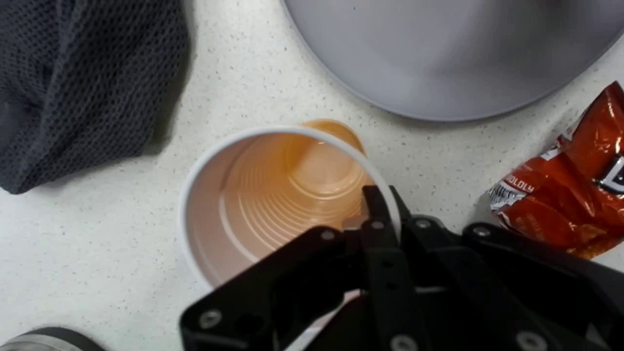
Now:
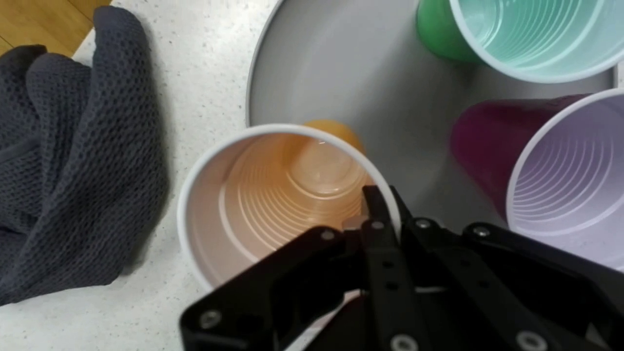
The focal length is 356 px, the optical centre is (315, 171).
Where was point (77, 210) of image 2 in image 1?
[97, 54]
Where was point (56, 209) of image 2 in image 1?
[75, 43]
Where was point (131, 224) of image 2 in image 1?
[154, 78]
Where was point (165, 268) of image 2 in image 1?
[194, 143]
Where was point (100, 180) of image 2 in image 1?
[117, 14]
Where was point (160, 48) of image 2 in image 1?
out of view
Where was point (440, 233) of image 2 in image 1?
on the gripper
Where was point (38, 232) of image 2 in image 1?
[59, 73]
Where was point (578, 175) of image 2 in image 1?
out of view
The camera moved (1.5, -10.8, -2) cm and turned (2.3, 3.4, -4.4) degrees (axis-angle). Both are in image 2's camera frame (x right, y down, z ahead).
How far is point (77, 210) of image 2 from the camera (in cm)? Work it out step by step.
In image 1: (97, 54)
Lens distortion: small
Without the rotation = (97, 54) rotated by (-2.3, -3.4, 4.4) degrees = (80, 48)
Disparity in y = 48 - 210 = -162 px
Pixels from centre = 48 - 171 = -123 px
Depth = (focal length * move down - pixels from centre * move ahead) / disparity = (356 * (-10.8) - (-123) * (-2)) / (-162) = (-3844.8 - 246) / (-162) = -4090.8 / (-162) = 25.3 cm
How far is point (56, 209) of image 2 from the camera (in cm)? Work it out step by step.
In image 1: (75, 43)
Lens distortion: small
Without the rotation = (75, 43) rotated by (-2.3, -3.4, 4.4) degrees = (57, 35)
Disparity in y = 35 - 209 = -174 px
Pixels from centre = 35 - 171 = -136 px
Depth = (focal length * move down - pixels from centre * move ahead) / disparity = (356 * (-10.8) - (-136) * (-2)) / (-174) = (-3844.8 - 272) / (-174) = -4116.8 / (-174) = 23.7 cm
